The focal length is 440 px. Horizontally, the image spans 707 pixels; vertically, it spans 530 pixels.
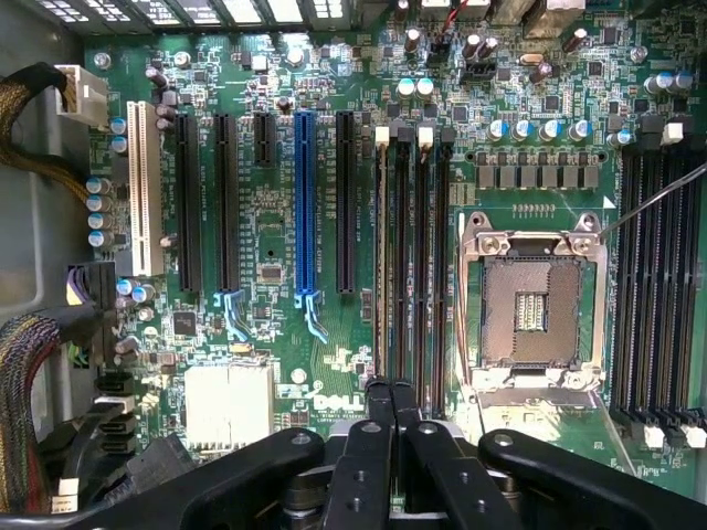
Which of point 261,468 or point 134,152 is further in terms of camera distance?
point 134,152

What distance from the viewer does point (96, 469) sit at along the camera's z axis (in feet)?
0.727

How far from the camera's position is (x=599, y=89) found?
0.215 meters

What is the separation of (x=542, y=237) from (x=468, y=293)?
0.152 ft

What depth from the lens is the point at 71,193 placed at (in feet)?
0.722

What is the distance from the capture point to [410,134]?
21.6 cm

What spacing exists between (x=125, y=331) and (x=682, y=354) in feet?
0.962

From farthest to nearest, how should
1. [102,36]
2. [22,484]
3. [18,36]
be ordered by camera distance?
1. [102,36]
2. [18,36]
3. [22,484]

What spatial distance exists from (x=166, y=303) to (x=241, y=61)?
5.19 inches

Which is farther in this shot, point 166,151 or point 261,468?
point 166,151

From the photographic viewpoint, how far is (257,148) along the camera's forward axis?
214mm

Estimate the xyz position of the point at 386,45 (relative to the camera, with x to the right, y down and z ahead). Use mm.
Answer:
(17, -113, 218)

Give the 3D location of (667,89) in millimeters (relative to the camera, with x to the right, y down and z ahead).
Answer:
(155, -89, 212)

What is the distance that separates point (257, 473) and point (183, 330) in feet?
0.527

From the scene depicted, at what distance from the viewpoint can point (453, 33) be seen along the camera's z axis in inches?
8.46

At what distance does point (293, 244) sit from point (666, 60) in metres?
0.208

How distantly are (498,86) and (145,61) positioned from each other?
0.593ft

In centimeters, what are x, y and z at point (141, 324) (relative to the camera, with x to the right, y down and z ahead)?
(-11.4, 2.9, 23.4)

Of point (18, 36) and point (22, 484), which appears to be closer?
point (22, 484)

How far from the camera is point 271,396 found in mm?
233

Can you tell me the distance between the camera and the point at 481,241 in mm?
217

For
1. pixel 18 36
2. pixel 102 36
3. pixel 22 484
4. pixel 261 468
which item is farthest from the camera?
pixel 102 36

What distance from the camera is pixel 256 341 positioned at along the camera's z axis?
0.763 feet
